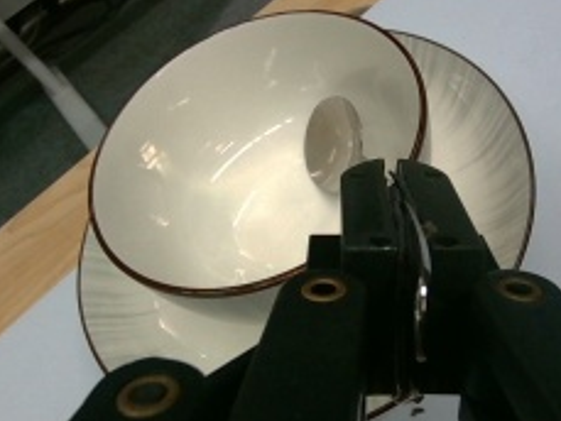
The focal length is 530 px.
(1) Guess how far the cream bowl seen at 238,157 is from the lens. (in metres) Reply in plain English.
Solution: The cream bowl seen at 238,157 sits 0.217 m from the camera.
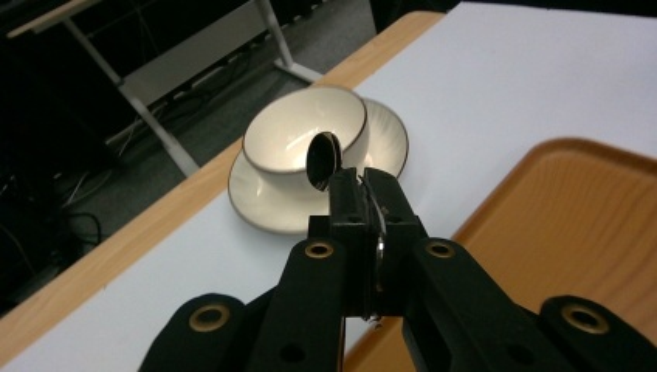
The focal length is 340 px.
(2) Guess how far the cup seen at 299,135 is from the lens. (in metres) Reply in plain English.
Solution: The cup seen at 299,135 sits 0.341 m from the camera.
